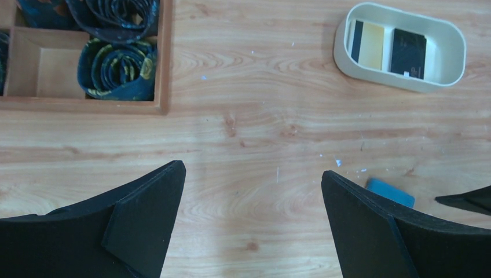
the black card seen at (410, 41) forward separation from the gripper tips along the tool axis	0.300 m
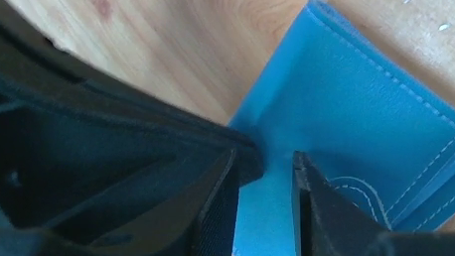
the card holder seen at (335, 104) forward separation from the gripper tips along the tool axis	0.011 m
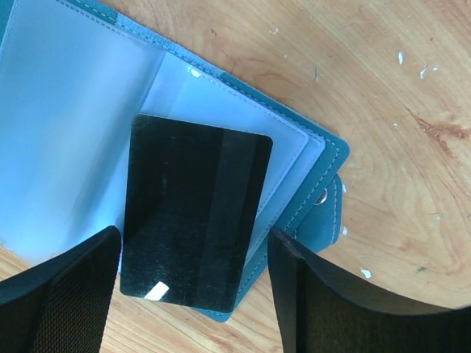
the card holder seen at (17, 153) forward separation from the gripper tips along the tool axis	0.018 m
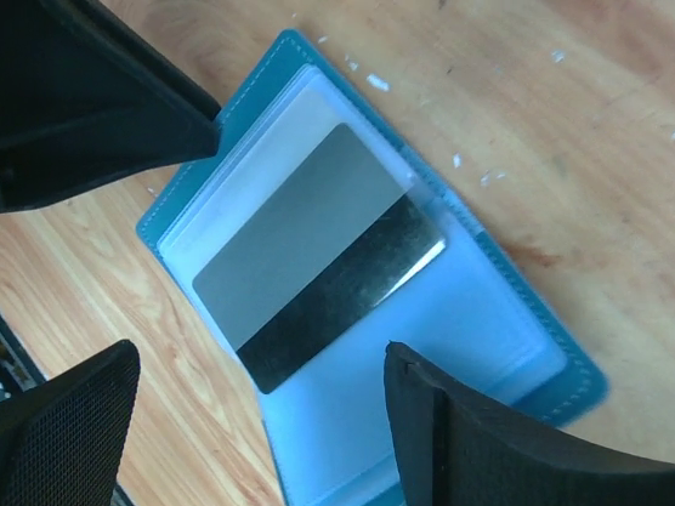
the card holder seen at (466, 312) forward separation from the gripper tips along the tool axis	0.015 m
